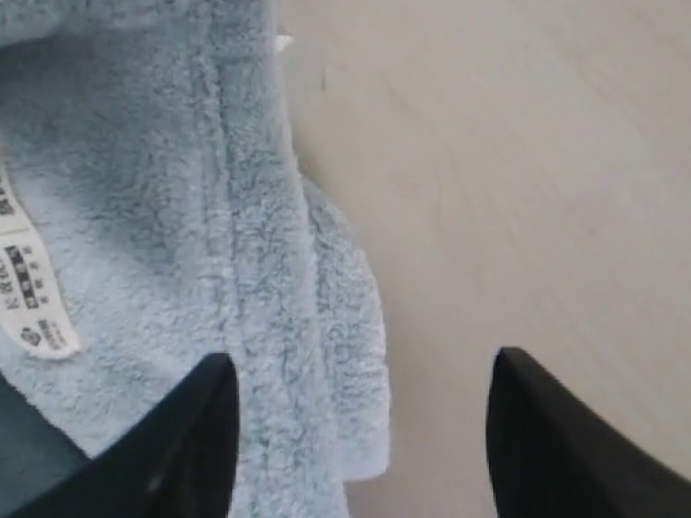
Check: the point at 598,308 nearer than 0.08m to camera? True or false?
False
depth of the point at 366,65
I'd say 18.9cm.
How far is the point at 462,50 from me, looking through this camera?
The point at 462,50 sits about 18.0cm away.
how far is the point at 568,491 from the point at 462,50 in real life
approx 12.8cm
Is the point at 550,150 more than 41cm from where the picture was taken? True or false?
False
